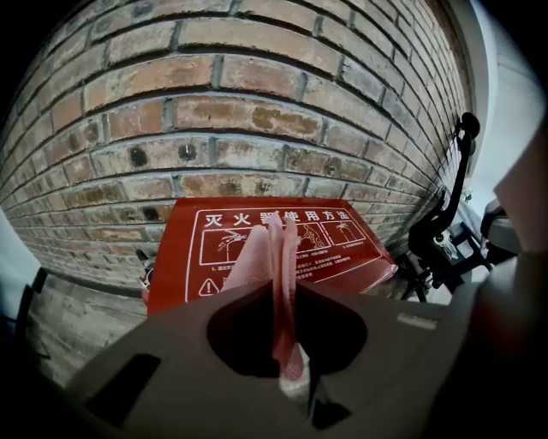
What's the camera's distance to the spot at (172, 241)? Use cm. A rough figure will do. 13cm.
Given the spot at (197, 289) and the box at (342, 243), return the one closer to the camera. The spot at (197, 289).
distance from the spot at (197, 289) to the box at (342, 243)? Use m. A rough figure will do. 0.20m.
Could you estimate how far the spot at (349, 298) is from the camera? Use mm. 58mm.
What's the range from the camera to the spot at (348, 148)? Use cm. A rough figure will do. 23cm.
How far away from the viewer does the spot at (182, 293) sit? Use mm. 98mm.
